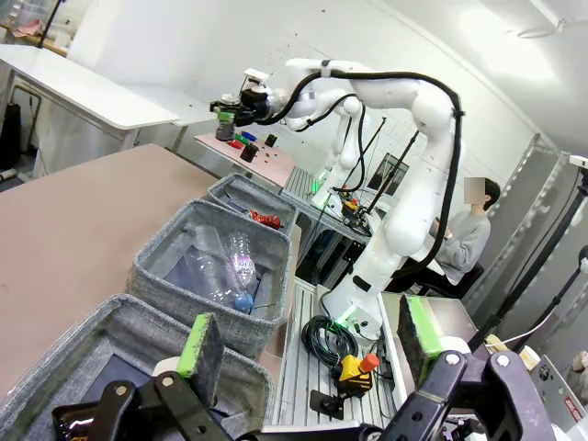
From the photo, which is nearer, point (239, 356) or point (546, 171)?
point (239, 356)

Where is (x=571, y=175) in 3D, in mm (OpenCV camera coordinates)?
(2848, -510, 2531)

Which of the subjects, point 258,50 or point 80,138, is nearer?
point 80,138

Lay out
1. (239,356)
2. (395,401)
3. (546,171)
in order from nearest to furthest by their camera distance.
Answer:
1. (239,356)
2. (395,401)
3. (546,171)

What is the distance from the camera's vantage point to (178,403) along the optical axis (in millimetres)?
82

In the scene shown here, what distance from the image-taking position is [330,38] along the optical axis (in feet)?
9.888

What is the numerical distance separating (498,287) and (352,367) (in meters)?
2.926

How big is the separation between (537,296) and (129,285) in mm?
3082

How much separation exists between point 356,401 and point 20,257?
29.38 inches

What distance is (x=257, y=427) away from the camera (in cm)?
34.0

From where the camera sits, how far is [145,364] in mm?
366

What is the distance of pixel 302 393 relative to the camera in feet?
2.149

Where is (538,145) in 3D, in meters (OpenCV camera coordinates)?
(2.984, -0.976, 3.203)

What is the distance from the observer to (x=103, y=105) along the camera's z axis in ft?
3.761

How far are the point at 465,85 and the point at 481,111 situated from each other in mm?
351

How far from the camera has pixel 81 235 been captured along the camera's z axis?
0.496 m

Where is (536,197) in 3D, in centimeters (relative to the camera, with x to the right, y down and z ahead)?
(257.8, -29.5, 288.4)

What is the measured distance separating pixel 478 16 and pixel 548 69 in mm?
792

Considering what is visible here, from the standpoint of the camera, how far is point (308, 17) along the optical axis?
294.6cm

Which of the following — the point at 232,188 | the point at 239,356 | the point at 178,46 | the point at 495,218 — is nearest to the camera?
the point at 239,356

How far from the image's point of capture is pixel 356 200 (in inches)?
103.09

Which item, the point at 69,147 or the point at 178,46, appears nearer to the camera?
the point at 69,147

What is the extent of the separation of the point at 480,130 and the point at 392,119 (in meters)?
1.048
